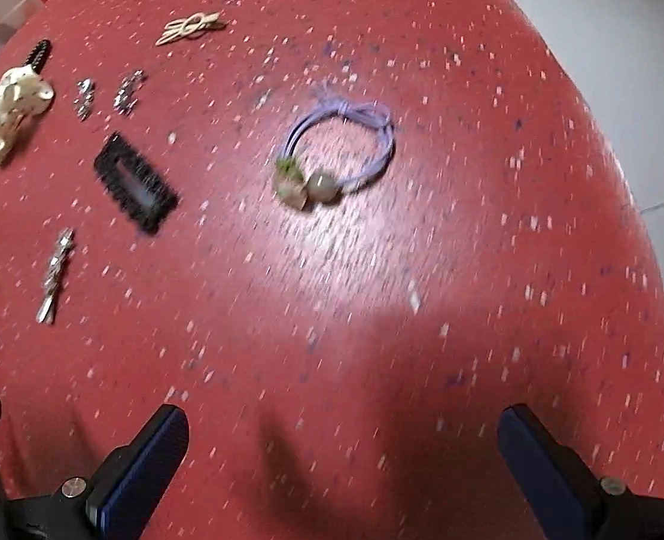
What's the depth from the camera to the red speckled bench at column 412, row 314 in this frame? 15.1 cm
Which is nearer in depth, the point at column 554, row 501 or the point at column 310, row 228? the point at column 554, row 501
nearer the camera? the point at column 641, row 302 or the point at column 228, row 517 the point at column 641, row 302
